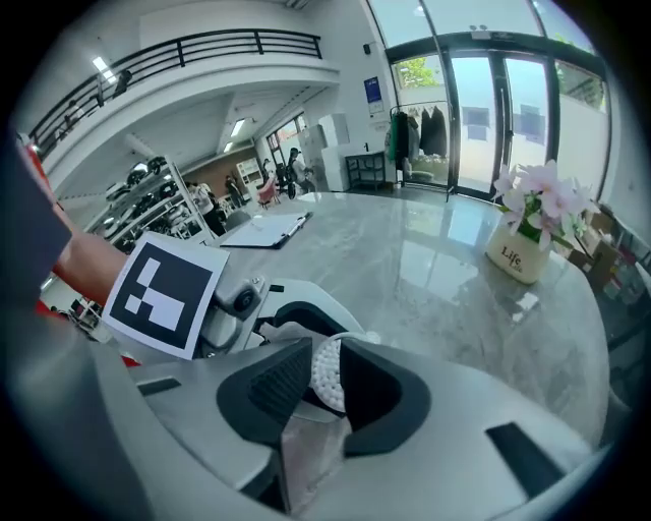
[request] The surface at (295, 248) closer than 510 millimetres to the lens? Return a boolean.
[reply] True
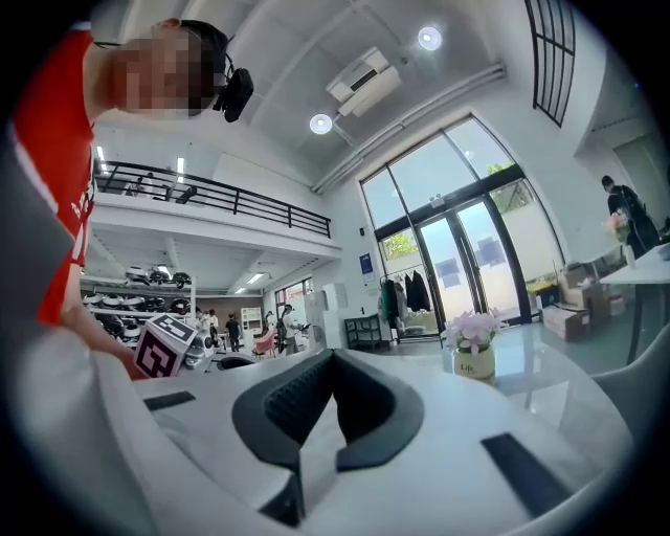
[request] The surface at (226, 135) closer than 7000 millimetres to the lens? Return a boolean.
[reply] True
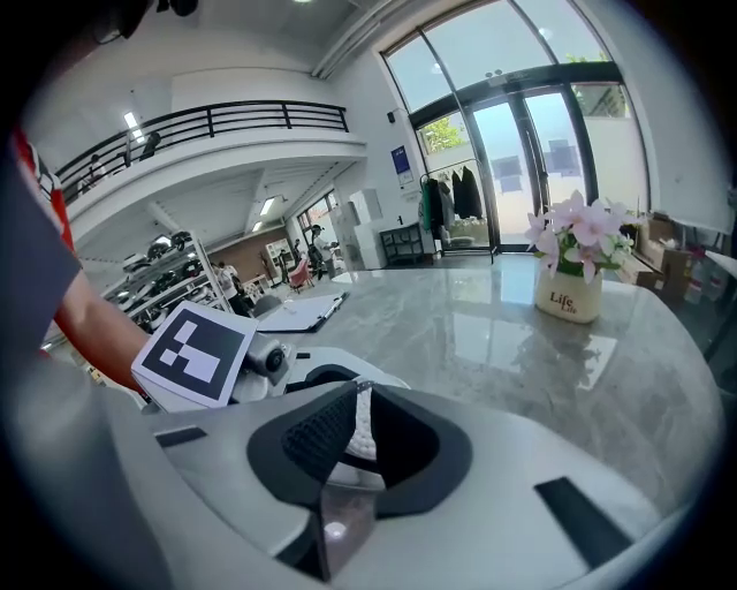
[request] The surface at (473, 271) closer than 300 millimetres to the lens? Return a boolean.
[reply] False
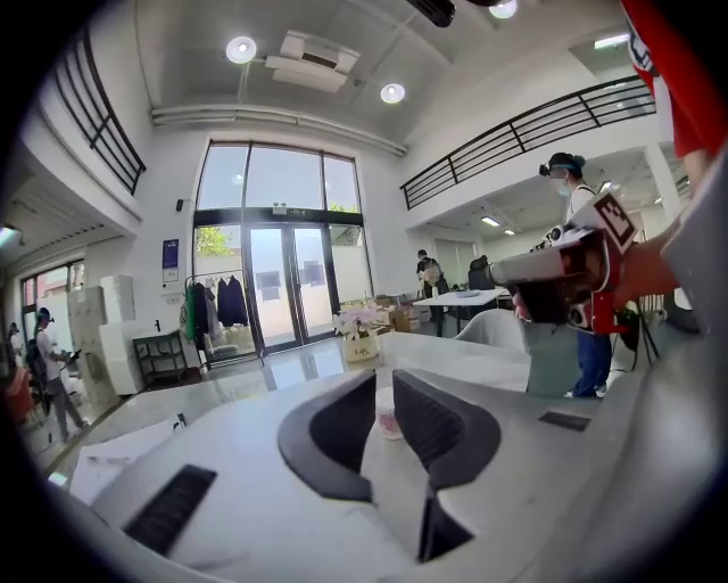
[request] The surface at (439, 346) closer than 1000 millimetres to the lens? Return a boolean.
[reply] True
